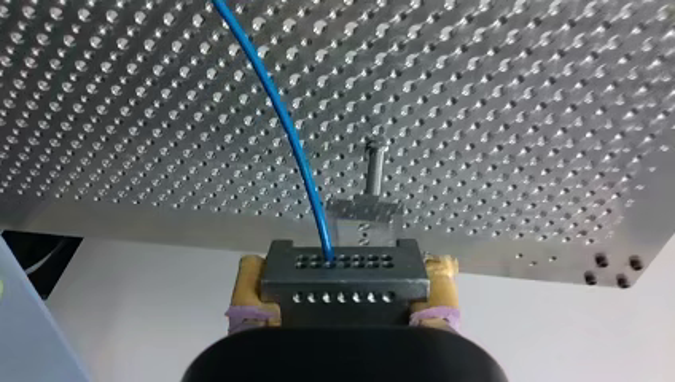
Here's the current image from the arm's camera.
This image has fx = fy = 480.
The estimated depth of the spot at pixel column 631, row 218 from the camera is 391 mm.
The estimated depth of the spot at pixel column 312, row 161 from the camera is 390 mm.
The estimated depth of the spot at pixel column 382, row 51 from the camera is 311 mm.
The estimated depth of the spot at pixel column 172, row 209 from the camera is 460 mm.
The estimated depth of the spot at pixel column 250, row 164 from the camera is 407 mm.
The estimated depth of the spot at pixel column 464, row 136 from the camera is 352 mm.
